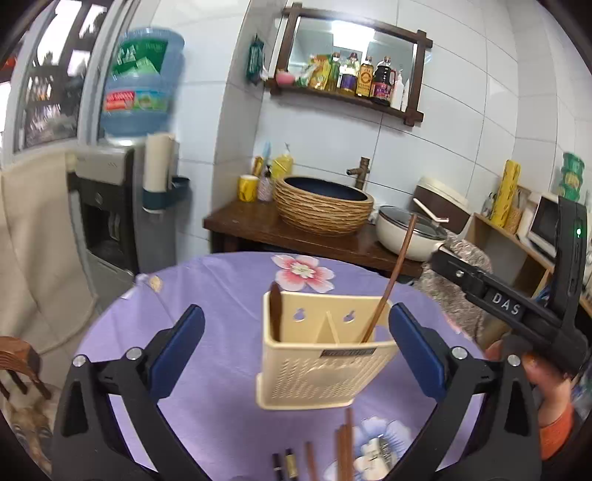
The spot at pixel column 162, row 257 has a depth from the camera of 79 centimetres.
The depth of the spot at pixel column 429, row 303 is 47 centimetres.
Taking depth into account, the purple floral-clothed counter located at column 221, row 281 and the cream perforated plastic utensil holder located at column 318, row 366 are 31 centimetres apart.
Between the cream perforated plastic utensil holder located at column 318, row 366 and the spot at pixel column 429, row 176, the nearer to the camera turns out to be the cream perforated plastic utensil holder located at column 318, row 366.
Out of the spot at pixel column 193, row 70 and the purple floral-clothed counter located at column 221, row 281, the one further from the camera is the spot at pixel column 193, row 70.
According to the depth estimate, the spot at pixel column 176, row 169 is 75 centimetres from the camera.
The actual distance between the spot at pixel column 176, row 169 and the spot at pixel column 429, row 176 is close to 116 centimetres.
